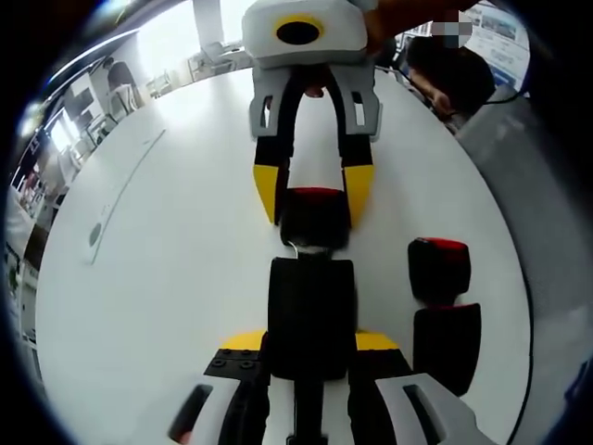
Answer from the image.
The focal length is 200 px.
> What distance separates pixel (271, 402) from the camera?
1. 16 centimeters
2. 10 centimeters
2
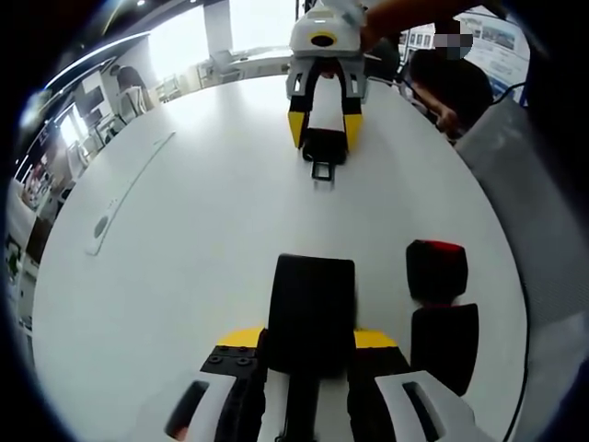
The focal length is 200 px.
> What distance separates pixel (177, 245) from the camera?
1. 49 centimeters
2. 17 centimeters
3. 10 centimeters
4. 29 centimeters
2
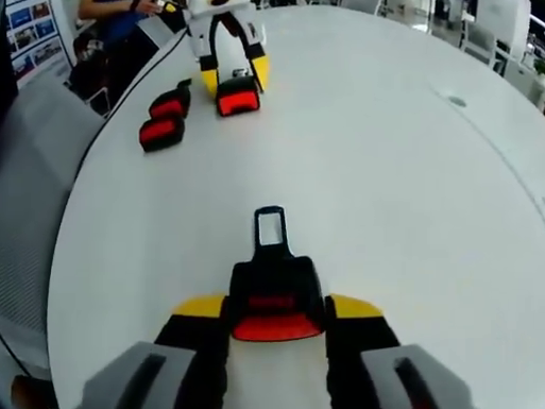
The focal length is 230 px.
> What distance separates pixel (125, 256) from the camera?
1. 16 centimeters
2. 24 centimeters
1
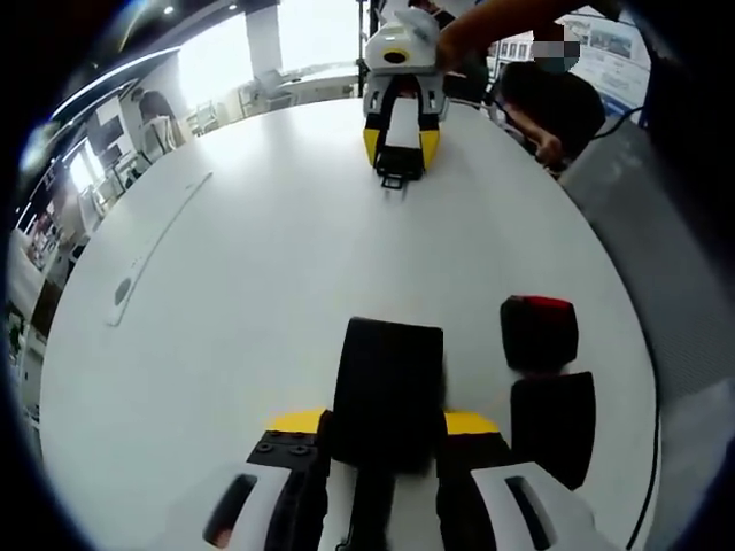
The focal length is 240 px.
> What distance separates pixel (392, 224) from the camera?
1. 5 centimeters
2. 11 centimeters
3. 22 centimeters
3
